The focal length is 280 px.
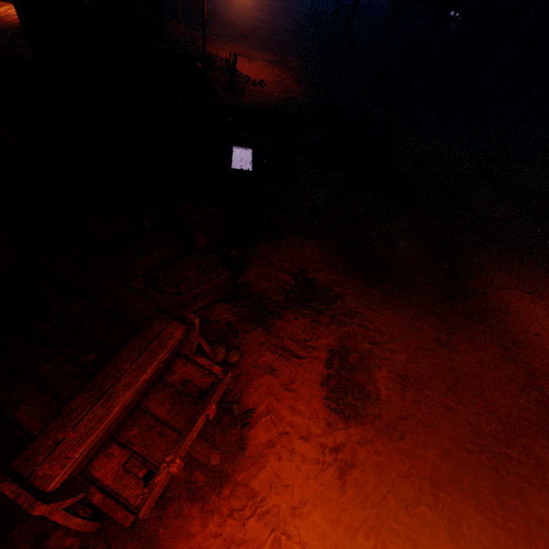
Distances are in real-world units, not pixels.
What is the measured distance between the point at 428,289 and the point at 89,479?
20.3ft

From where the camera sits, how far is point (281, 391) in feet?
13.2

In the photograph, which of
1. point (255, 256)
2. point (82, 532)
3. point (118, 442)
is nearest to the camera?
point (118, 442)

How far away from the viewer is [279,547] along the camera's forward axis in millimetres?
3002

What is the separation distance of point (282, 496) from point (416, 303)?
4155 millimetres

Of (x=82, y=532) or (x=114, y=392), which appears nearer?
(x=114, y=392)

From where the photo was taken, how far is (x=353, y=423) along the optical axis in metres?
3.93

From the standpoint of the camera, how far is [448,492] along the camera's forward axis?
3623mm

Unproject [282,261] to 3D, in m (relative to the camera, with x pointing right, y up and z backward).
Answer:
(0.16, 0.25, -5.61)

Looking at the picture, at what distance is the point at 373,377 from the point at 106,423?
12.1ft

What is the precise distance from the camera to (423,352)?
4.89 metres

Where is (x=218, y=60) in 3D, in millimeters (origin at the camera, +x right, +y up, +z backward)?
(-2491, 9525, -12364)

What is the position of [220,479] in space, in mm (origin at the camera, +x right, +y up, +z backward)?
(-631, -2386, -3215)

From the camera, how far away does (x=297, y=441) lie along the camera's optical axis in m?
3.63

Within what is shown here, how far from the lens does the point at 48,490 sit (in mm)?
1869

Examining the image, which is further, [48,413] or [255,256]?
[255,256]

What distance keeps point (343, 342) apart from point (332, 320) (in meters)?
0.43

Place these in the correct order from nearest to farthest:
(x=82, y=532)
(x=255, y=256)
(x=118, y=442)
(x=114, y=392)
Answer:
(x=114, y=392) < (x=118, y=442) < (x=82, y=532) < (x=255, y=256)

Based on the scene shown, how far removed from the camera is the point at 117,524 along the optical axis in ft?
9.26

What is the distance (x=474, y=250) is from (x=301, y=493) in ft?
22.7

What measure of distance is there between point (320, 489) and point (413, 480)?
1.29 m

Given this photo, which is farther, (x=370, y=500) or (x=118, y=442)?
(x=370, y=500)

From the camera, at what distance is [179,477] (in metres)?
3.21
